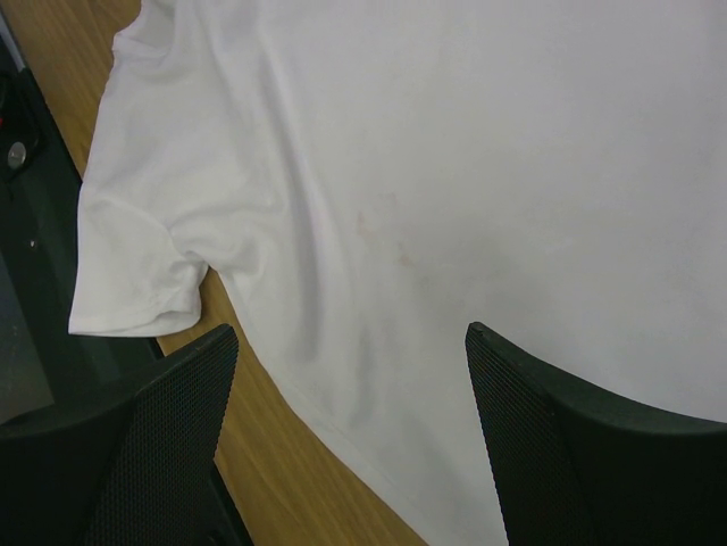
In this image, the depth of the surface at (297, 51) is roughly 33.1 cm.
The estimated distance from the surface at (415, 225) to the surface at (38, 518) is 24.0 cm.
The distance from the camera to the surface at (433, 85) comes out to 28.5 cm.
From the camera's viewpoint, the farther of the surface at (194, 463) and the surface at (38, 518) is the surface at (194, 463).
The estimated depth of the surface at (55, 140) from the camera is 44.6 cm.
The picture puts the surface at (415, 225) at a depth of 28.1 cm.
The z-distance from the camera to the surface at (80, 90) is 44.1 cm.
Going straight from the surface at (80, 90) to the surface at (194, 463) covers 46.8 cm.
